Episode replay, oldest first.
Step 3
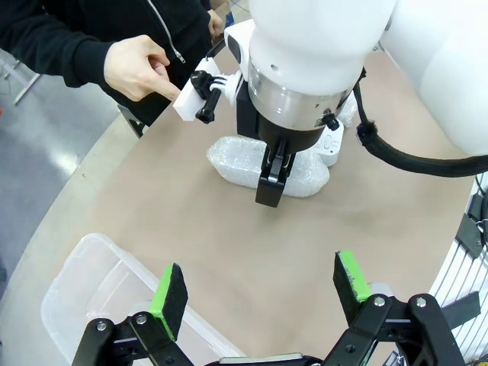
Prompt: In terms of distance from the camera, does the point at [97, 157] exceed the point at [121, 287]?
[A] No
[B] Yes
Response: B

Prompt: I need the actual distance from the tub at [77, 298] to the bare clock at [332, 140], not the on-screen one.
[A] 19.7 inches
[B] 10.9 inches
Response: A

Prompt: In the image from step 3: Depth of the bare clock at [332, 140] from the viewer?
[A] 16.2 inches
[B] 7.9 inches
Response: A

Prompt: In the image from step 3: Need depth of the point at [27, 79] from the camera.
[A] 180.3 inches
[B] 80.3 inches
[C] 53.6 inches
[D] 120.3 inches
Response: B

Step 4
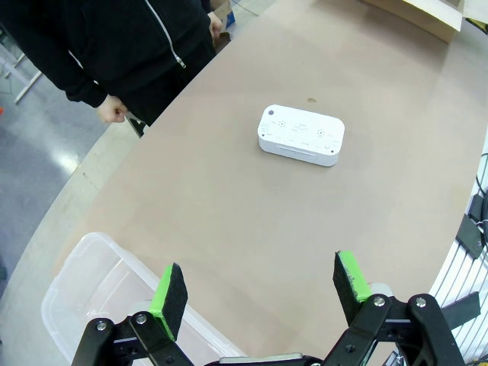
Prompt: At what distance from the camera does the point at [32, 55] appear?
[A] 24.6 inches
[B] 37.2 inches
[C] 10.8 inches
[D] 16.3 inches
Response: D

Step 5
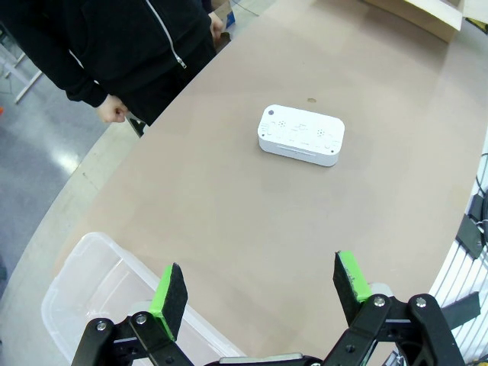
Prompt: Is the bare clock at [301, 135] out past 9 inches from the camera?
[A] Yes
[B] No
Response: A

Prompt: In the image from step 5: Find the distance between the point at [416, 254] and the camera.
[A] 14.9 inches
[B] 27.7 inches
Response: A

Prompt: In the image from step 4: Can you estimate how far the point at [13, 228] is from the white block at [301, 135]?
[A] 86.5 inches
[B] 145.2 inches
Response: A

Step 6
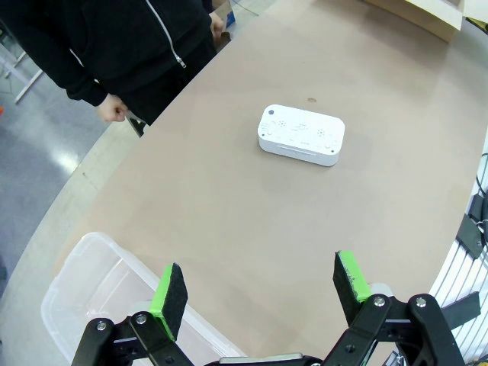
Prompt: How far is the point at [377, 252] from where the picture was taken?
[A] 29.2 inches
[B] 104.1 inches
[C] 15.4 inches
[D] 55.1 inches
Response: C

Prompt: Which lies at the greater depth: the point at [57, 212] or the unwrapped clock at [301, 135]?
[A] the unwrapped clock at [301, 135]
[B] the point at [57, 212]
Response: B

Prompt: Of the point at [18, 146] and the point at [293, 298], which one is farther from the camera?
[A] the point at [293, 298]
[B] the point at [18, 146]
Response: B

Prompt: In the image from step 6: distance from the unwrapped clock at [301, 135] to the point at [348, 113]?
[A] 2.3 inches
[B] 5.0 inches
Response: B

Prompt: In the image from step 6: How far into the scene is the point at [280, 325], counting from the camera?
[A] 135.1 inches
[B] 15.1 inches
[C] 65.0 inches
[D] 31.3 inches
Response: B

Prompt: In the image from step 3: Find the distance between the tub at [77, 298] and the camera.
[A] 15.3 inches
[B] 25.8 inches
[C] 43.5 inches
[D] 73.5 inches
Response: A

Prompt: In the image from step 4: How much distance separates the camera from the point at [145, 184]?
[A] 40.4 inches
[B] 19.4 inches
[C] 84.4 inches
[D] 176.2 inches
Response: B

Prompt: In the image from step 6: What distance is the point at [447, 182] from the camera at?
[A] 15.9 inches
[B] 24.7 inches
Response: A

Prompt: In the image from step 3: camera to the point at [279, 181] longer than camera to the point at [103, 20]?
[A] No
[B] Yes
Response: A

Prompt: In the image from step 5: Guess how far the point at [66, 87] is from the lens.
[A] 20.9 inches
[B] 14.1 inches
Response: A

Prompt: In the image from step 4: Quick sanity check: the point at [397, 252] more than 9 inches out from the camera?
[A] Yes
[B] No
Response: A

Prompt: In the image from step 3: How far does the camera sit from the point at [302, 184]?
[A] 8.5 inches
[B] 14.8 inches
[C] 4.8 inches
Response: B

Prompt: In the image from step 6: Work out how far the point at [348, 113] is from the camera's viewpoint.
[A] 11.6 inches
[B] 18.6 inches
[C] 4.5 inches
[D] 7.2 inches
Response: B

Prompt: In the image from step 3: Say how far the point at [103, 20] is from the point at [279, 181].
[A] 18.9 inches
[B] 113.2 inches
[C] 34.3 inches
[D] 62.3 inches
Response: A

